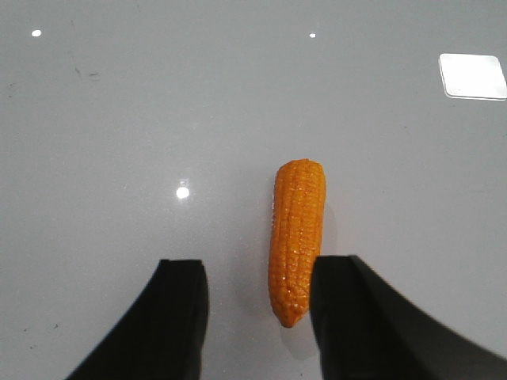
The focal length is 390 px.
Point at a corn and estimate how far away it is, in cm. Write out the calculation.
Pixel: (296, 237)
Opposite edges: (290, 327), (302, 159)
Apparent size = √((302 - 290)² + (327 - 159)²) = 168 px
Real size ≈ 13.4 cm
Distance = focal length · real size / apparent size = 390 · 13.4 / 168 = 31.1 cm
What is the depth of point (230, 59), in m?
0.466
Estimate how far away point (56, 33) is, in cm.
49.9
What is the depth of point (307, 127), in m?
0.406
